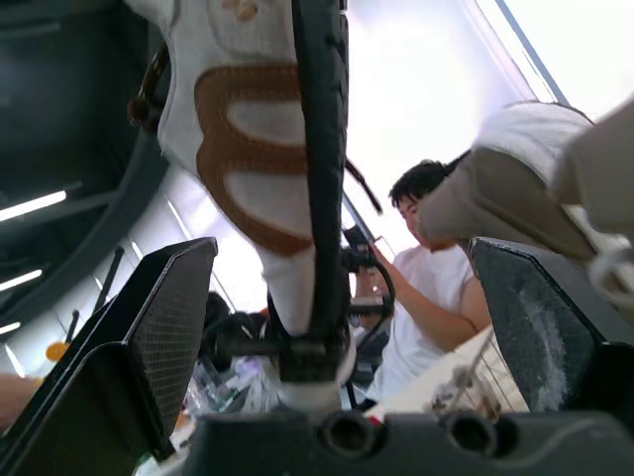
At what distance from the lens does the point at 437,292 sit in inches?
47.56

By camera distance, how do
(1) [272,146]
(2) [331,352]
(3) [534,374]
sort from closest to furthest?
(3) [534,374], (1) [272,146], (2) [331,352]

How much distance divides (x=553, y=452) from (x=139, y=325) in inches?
2.35

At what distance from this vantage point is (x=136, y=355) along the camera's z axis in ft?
0.201

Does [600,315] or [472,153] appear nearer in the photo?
[600,315]

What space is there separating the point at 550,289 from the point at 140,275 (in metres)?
0.077

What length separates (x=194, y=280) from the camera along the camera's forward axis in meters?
0.088

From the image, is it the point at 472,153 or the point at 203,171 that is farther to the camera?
the point at 472,153

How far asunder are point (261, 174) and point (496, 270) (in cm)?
7.4

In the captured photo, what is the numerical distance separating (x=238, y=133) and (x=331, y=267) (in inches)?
2.81

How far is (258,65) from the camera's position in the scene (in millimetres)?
105

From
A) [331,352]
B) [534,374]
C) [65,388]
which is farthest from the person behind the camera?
[331,352]

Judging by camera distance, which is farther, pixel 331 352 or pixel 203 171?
pixel 331 352

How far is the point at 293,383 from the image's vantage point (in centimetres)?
25.0

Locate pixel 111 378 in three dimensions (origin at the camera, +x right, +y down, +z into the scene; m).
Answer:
(-0.033, 0.022, 0.061)

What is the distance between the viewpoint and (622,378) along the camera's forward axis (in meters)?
0.057

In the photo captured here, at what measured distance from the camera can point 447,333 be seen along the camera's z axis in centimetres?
103.0

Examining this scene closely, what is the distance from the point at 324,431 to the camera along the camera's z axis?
0.047m

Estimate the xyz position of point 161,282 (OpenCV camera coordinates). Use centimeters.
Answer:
(-2.9, 0.8, 7.2)

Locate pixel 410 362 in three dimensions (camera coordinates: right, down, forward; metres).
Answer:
(0.267, 0.352, 1.091)

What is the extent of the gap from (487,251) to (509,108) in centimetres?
20.4

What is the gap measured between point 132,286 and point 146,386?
0.063ft

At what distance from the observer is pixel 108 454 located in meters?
0.061
